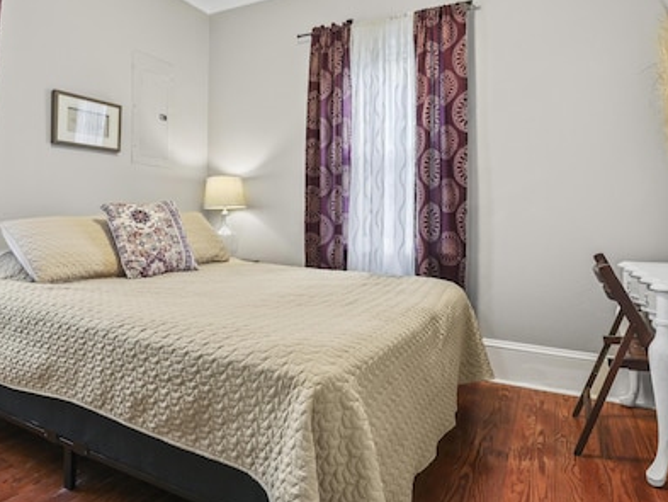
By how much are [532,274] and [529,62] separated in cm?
124

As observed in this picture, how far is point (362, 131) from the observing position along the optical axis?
3.19 m

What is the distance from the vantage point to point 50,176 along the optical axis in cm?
259

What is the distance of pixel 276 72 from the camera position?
11.5 ft

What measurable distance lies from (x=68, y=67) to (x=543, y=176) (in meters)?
2.90

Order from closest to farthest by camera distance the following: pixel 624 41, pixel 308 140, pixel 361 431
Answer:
pixel 361 431, pixel 624 41, pixel 308 140

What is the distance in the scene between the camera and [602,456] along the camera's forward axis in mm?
2085

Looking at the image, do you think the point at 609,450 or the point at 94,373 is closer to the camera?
the point at 94,373

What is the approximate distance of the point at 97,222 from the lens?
247 cm

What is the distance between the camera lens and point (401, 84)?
306 cm

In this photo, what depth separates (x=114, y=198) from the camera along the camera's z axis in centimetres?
302

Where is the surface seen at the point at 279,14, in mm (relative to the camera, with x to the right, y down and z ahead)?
(-433, -1842, 3478)

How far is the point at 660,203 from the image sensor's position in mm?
2582

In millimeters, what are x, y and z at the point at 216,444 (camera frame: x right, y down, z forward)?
(-320, 514, 1258)

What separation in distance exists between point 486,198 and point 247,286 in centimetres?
161

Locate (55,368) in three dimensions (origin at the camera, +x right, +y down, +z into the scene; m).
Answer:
(-0.99, 0.41, 1.59)

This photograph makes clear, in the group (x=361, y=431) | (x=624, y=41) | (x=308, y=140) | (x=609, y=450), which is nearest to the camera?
(x=361, y=431)

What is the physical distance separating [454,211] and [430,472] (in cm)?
153

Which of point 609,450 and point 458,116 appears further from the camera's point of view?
point 458,116

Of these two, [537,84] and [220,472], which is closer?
[220,472]

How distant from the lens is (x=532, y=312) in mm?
2874

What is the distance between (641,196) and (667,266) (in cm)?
49

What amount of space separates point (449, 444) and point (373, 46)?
2.44 metres
